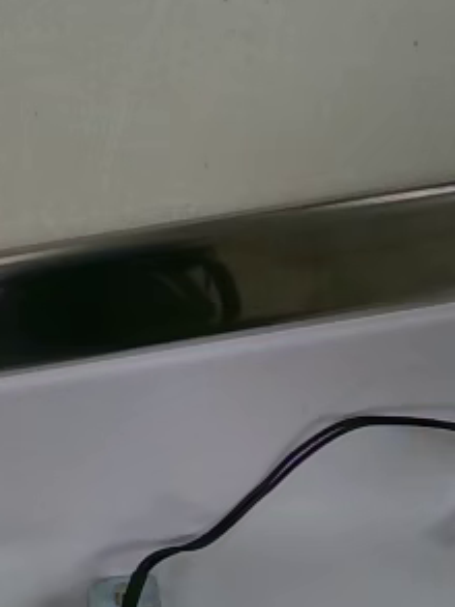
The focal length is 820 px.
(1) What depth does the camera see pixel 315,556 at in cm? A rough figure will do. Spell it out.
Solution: Thirteen centimetres.
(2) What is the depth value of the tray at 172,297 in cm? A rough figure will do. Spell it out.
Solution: Eight centimetres.
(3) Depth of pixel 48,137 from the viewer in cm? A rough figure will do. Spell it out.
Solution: Eleven centimetres.
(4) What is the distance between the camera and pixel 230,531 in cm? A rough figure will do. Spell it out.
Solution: Twelve centimetres.
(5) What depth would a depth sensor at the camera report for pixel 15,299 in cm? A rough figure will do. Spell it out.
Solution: Eight centimetres.
